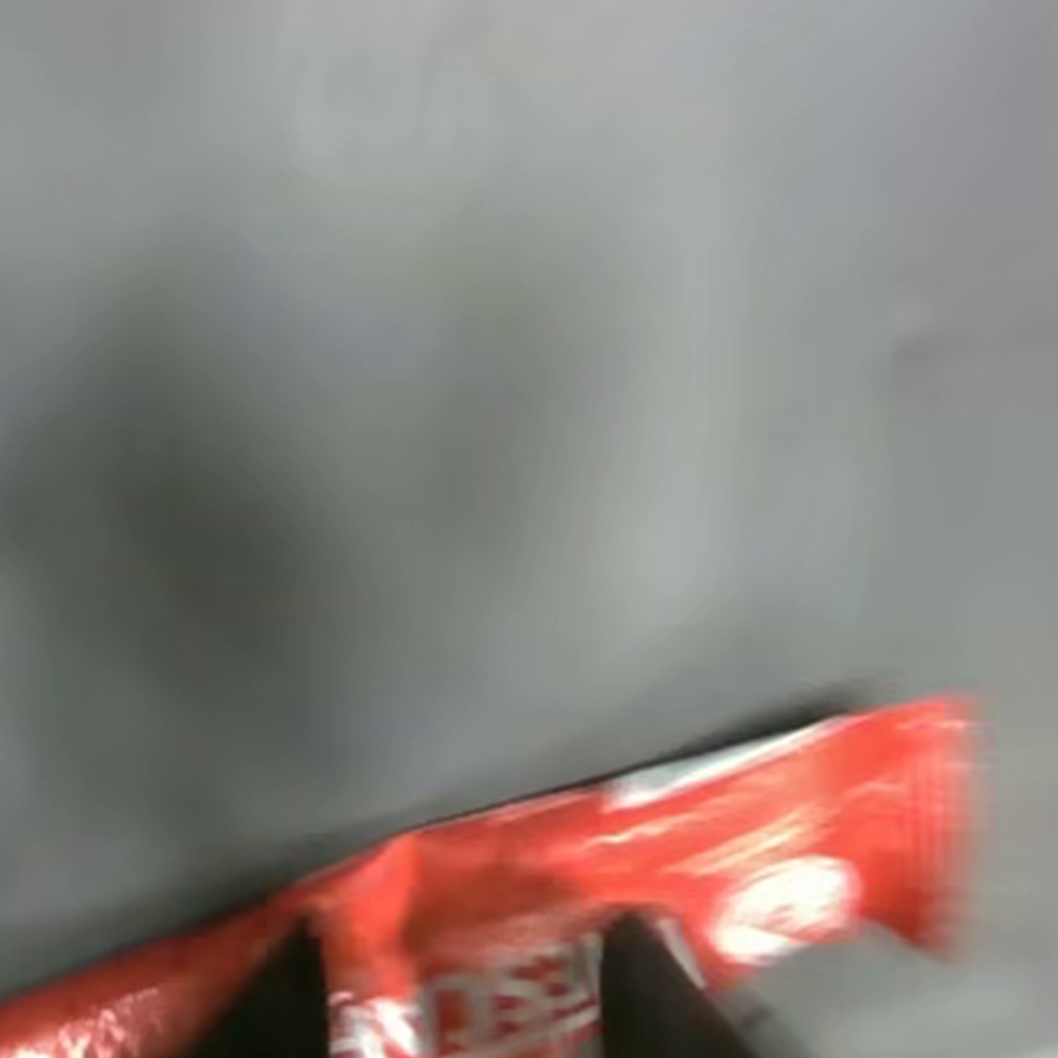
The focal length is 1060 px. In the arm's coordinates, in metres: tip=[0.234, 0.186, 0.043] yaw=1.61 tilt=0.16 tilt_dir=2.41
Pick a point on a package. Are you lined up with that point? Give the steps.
Package: pixel (753, 815)
Going straight down, the gripper lands at: (449, 842)
Gap right in the image: about 0.034 m
Gap up in the image: about 0.002 m
Image right, in the arm's axes = (cos(yaw), sin(yaw)) = (cos(1.61), sin(1.61)) = (-0.039, 0.999)
Image up, in the arm's axes = (-sin(yaw), cos(yaw)) = (-0.999, -0.039)
Move = gap right * image right + gap up * image up = 0.034 * (-0.039, 0.999) + 0.002 * (-0.999, -0.039) = (-0.003, 0.034) m
Target = tip + move = (0.234, 0.186) + (-0.003, 0.034) = (0.231, 0.220) m
Length of the move = sqrt((-0.003)^2 + 0.034^2) = 0.034 m
Lined up (within 0.02 m)? 0.034 >= 0.02, so no
